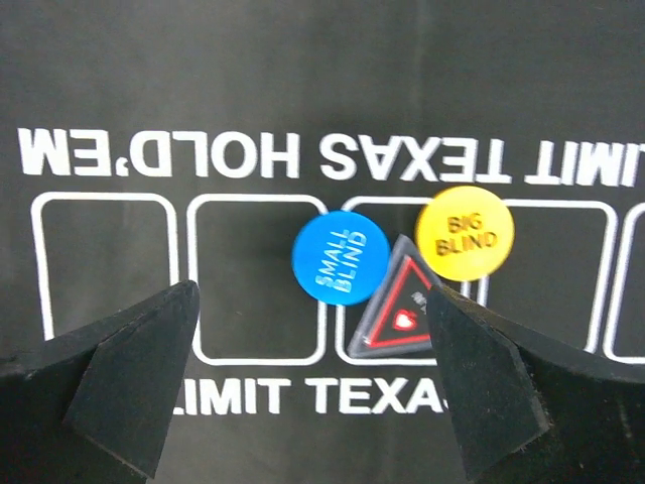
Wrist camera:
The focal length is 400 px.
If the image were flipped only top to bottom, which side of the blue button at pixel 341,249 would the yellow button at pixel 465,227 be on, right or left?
right
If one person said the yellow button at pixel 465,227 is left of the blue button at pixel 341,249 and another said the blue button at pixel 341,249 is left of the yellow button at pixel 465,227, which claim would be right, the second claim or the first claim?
the second claim
